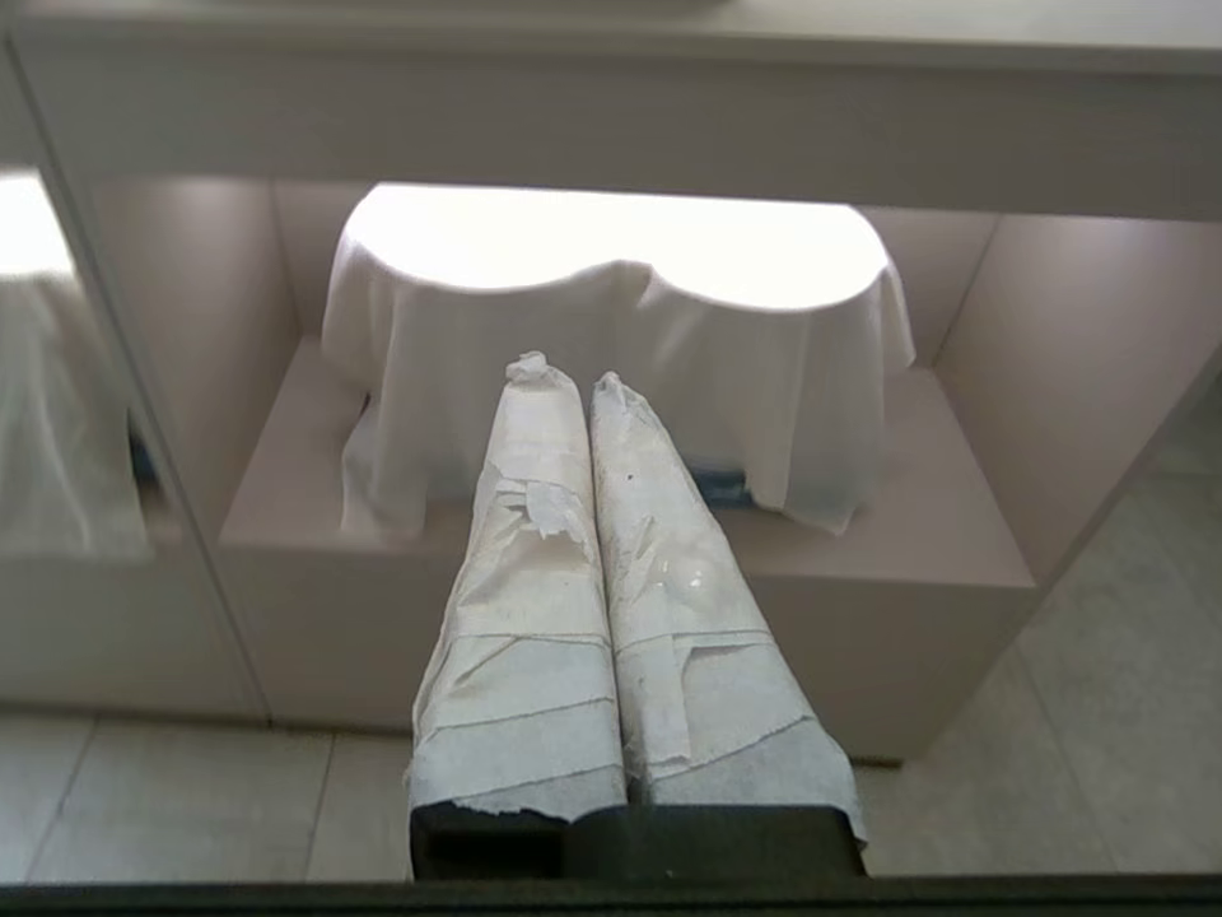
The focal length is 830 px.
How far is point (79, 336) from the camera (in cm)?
79.1
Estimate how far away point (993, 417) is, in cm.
90.7
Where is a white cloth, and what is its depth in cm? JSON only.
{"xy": [721, 297], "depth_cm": 71.2}
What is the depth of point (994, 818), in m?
1.070
